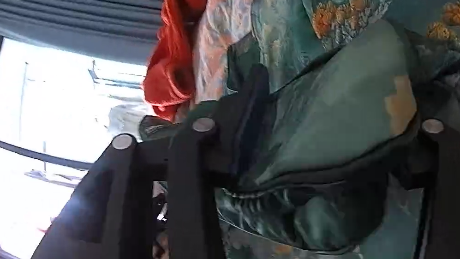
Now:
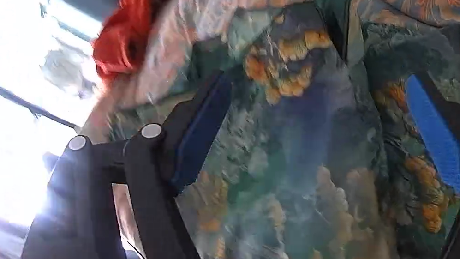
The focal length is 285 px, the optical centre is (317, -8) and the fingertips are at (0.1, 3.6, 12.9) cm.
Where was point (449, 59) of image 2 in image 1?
out of view
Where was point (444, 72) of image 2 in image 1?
out of view
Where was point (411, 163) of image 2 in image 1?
out of view
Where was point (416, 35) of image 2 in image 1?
out of view
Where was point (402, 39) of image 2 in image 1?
out of view
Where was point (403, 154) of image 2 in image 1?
out of view
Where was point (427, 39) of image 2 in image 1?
out of view
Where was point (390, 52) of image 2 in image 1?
out of view
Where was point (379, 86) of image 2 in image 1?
[435, 16]
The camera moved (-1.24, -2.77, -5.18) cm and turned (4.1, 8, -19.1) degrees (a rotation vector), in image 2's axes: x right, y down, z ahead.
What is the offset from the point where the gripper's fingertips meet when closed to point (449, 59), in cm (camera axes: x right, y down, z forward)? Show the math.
In image 1: out of view, so can't triangulate
Depth by eye ~ 17.0 cm
Right of the camera ~ 8.7 cm
Down from the camera ~ 4.4 cm
Offset = (right, down, depth) - fingertips = (8.7, 4.4, 17.0) - (0.1, 3.6, 12.9) = (8.6, 0.8, 4.1) cm
Would the fingertips close on that exact spot? no
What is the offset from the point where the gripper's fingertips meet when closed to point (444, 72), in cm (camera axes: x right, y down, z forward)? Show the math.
In image 1: out of view, so can't triangulate
Depth by eye ~ 16.7 cm
Right of the camera ~ 8.3 cm
Down from the camera ~ 5.2 cm
Offset = (right, down, depth) - fingertips = (8.3, 5.2, 16.7) - (0.1, 3.6, 12.9) = (8.2, 1.6, 3.8) cm
Would the fingertips close on that exact spot? no
